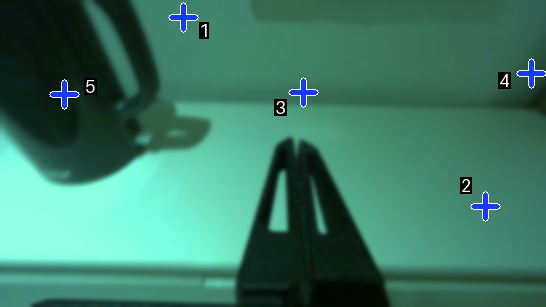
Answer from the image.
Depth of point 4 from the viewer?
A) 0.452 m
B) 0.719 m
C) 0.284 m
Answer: A) 0.452 m
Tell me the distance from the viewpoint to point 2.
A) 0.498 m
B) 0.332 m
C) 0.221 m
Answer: B) 0.332 m
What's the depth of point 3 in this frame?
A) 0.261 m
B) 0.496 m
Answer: B) 0.496 m
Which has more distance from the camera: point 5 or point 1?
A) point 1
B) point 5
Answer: A) point 1
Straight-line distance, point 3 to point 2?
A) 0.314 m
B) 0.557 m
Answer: A) 0.314 m
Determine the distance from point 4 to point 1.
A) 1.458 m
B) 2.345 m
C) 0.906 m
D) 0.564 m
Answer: D) 0.564 m
